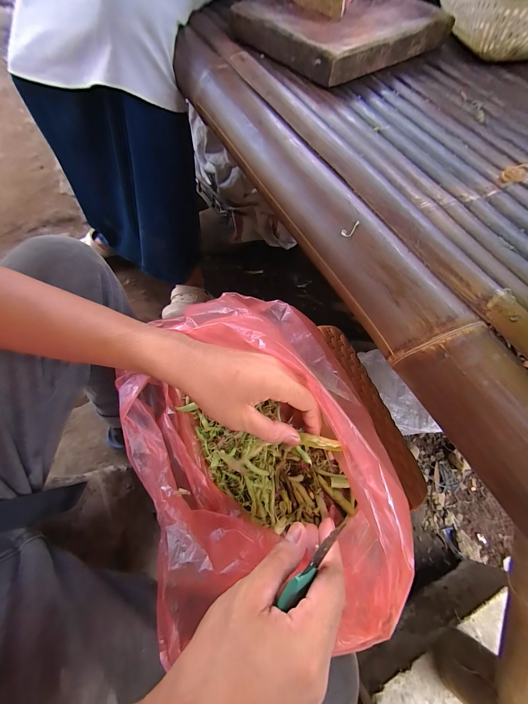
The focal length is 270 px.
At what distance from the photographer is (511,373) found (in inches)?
8.68

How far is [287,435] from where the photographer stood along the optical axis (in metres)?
0.235

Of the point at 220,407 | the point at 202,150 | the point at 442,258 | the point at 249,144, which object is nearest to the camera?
the point at 220,407

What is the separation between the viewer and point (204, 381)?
21.6 centimetres

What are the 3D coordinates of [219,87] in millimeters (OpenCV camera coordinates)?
(-67, -392, 410)

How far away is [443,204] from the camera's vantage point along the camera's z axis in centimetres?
30.7

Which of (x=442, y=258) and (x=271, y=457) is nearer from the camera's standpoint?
(x=442, y=258)

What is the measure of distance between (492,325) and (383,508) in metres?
0.182

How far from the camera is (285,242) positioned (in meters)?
1.150

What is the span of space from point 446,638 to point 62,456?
880 mm

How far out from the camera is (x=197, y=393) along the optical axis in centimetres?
21.8

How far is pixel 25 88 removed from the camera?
21.17 inches

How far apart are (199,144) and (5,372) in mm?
981

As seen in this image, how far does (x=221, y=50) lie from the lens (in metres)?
0.429

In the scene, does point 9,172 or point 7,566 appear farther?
point 9,172

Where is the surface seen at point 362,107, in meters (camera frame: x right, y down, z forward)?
(0.137, -0.341, 0.392)

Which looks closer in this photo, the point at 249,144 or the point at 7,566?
the point at 7,566

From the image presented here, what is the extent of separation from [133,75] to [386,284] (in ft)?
1.689

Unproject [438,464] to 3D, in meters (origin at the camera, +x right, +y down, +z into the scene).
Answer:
(0.534, 0.349, 0.841)

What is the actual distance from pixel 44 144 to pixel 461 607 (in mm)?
2126

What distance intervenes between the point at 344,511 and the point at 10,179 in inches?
65.02

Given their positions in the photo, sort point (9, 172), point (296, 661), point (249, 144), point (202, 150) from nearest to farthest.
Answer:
point (296, 661)
point (249, 144)
point (202, 150)
point (9, 172)

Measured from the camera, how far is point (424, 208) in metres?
0.302
